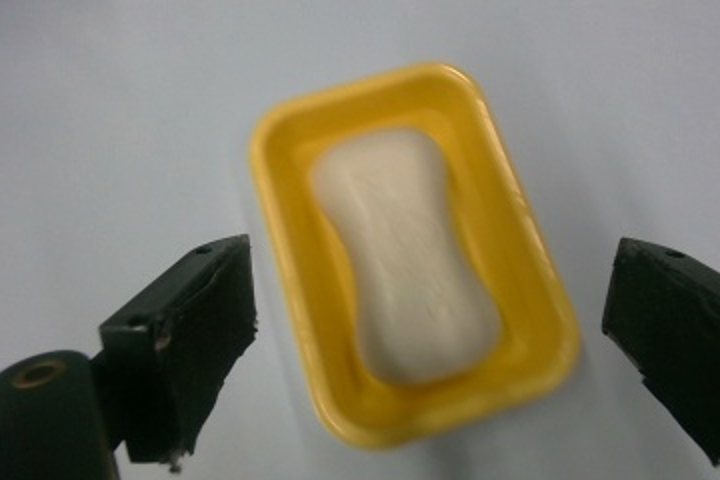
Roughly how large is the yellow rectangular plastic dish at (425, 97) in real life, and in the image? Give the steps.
Real span ≈ 12.9 cm
Edges: (362, 80), (463, 423)
Span in the image = √((463 − 362)² + (423 − 80)²) = 358 px
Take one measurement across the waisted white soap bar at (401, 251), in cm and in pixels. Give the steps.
Real span ≈ 8.7 cm
Edges: (363, 137), (443, 376)
Span in the image = √((443 − 363)² + (376 − 137)²) = 252 px
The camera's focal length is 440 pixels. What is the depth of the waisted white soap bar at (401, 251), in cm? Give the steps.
Distance from the camera = focal length × real span ÷ span in the image = 440 × 8.7 ÷ 252 = 15.2 cm
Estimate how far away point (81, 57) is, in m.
0.210
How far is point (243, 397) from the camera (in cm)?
17.5
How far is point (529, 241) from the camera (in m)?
0.155
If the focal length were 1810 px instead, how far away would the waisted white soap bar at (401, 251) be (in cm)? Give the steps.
Distance from the camera = focal length × real span ÷ span in the image = 1810 × 8.7 ÷ 252 = 62.5 cm
